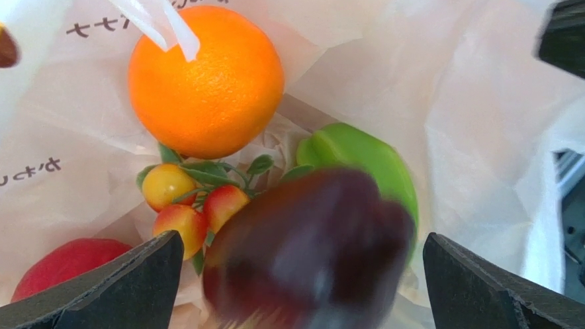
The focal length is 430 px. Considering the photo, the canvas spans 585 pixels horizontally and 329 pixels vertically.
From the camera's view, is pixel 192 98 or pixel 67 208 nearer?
pixel 192 98

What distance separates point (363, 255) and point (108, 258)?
0.147 metres

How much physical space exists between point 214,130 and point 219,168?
1.10 inches

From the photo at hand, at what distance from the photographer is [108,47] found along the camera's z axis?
21.3cm

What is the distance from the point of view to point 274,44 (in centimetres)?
22.2

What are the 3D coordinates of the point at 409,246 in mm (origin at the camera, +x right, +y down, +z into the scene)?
(46, 32, 165)

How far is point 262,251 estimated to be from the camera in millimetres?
147

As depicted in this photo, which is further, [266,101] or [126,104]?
[126,104]

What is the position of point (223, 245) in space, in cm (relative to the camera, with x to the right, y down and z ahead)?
(-2.6, 3.1, 16.2)

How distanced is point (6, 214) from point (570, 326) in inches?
10.01

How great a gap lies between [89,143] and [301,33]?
0.418ft

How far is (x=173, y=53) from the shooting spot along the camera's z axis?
0.192 meters

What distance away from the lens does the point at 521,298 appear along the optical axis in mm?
85

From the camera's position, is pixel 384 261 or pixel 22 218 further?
pixel 22 218

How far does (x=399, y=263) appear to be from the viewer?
16.0 centimetres

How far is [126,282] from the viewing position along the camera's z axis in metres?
0.102

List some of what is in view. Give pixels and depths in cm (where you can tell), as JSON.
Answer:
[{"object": "berries", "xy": [184, 211], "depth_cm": 19.4}, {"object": "red apple", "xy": [69, 266]}, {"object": "dark fruit", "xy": [308, 270], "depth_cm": 14.0}]

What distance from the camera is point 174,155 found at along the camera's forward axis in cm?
22.6
